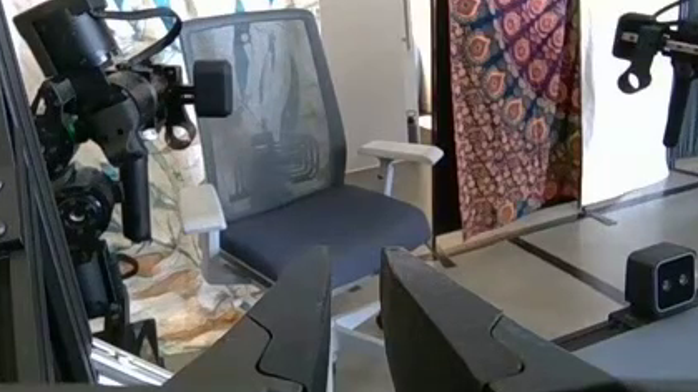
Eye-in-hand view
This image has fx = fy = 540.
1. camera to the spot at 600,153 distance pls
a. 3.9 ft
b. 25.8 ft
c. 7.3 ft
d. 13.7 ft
c
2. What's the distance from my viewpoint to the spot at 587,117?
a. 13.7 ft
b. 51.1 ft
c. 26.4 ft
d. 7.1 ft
d
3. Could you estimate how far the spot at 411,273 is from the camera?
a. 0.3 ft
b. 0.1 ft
a
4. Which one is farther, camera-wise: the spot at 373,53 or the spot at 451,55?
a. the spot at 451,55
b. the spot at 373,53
b
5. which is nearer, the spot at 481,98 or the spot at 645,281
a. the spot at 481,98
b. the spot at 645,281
b
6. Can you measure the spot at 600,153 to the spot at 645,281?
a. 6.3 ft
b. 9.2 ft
a
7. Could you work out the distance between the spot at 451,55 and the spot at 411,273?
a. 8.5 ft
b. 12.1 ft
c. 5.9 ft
c
